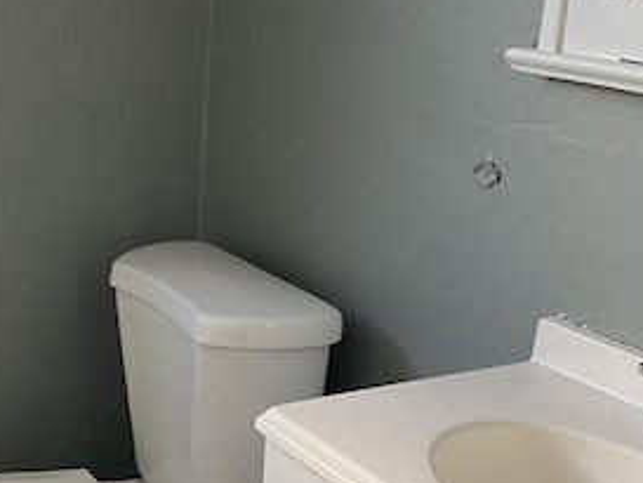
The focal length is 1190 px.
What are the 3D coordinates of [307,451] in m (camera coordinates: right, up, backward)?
(-0.02, -0.22, -1.24)

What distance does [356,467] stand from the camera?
119cm

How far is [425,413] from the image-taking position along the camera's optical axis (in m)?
1.34

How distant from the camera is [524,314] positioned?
1585 mm

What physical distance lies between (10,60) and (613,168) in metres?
0.98

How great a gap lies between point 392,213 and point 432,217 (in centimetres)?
8

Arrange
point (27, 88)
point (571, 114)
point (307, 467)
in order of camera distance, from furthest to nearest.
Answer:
point (27, 88) > point (571, 114) > point (307, 467)

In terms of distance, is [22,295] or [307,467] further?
[22,295]

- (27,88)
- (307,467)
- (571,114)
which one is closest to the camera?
(307,467)

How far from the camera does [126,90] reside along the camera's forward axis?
80.4 inches

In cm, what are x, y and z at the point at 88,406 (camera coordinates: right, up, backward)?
(-43, -30, -215)

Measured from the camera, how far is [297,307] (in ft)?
5.82

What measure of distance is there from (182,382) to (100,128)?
500mm

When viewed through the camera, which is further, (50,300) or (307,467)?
(50,300)

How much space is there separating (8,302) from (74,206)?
202mm

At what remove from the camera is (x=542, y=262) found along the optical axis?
5.09 ft

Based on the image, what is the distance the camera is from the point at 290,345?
5.71 ft

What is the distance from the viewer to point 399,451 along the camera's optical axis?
1.23 meters

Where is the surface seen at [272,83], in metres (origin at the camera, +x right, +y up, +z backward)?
(-0.08, 0.26, -1.98)

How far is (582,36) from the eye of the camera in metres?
1.46

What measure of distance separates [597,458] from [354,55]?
2.42 ft

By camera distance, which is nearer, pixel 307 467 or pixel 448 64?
pixel 307 467

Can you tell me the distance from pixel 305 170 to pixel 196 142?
309mm
